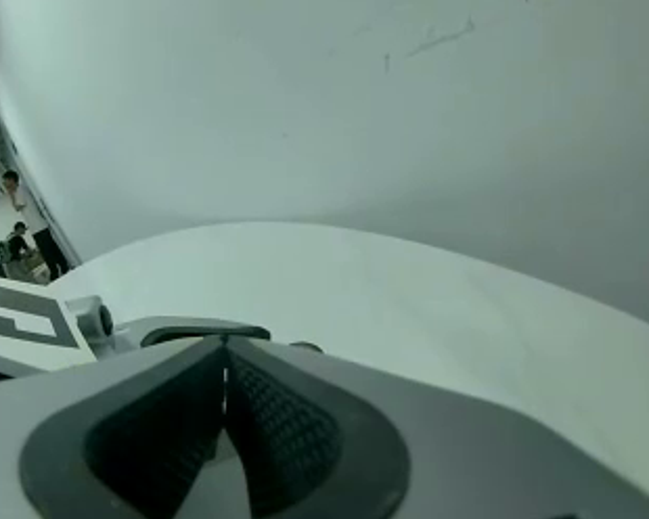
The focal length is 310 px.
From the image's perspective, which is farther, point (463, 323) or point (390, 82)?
point (390, 82)

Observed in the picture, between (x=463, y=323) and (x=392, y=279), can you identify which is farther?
(x=392, y=279)

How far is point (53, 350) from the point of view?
0.09 m

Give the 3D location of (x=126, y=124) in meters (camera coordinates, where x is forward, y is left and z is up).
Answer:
(0.547, 0.417, 0.280)

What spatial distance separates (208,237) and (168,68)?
29.9 centimetres

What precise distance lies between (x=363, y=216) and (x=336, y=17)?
22.1cm

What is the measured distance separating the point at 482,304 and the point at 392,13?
0.24 meters

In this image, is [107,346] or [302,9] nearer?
[107,346]

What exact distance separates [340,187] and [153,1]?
382 mm

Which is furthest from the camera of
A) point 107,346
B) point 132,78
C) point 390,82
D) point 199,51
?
point 132,78

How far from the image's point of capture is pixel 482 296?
23.0cm

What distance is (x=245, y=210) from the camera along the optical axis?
0.50 meters

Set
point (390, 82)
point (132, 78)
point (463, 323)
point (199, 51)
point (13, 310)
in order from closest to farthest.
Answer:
1. point (13, 310)
2. point (463, 323)
3. point (390, 82)
4. point (199, 51)
5. point (132, 78)

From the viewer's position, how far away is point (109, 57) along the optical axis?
1.437ft

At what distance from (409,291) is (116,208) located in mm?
1005

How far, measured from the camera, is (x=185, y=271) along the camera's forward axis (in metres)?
0.49

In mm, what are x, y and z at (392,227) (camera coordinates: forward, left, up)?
(373, -78, 36)

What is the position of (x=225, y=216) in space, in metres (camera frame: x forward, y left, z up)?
(0.546, 0.175, 0.074)

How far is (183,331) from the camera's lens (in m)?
0.19

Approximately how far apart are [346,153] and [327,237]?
9.9 centimetres

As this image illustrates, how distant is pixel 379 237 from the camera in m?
0.33

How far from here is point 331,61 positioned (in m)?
0.28

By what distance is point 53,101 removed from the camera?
2.400 feet
